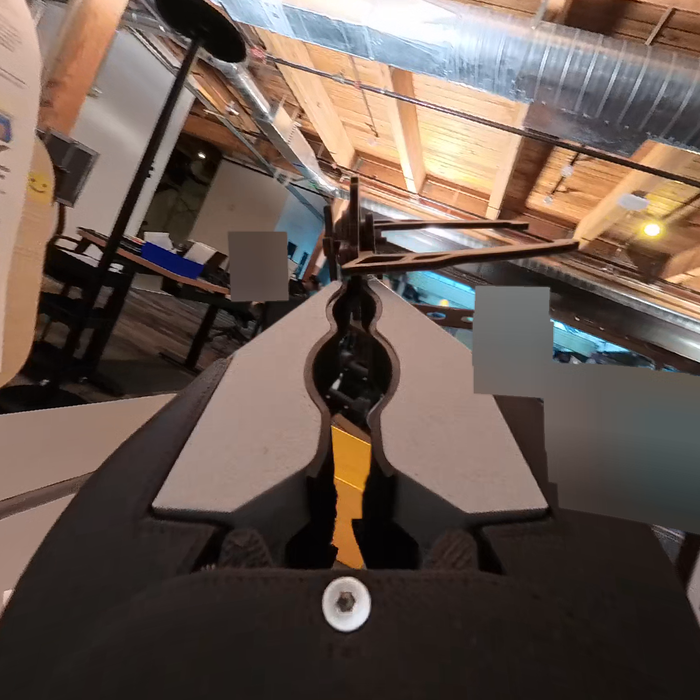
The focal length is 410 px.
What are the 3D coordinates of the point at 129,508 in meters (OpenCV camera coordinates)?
(-0.034, 0.025, 0.068)

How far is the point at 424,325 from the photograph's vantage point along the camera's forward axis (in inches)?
4.18

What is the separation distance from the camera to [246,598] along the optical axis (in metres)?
0.054

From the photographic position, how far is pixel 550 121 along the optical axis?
239.0 cm

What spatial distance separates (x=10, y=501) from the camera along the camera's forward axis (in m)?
0.423

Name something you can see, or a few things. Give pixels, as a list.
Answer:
- yellow bin [349, 475]
- dark wooden model [431, 254]

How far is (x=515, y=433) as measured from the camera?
0.078 m

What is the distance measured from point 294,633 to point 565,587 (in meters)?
0.036

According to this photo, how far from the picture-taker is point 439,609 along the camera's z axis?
0.171 feet

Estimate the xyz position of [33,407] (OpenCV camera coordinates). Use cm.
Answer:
(-134.9, 23.2, 182.9)

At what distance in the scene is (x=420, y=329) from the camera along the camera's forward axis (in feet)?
0.342

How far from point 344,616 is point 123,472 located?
0.144 ft

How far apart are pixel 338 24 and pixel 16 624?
10.230 ft

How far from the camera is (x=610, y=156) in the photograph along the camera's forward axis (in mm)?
2985
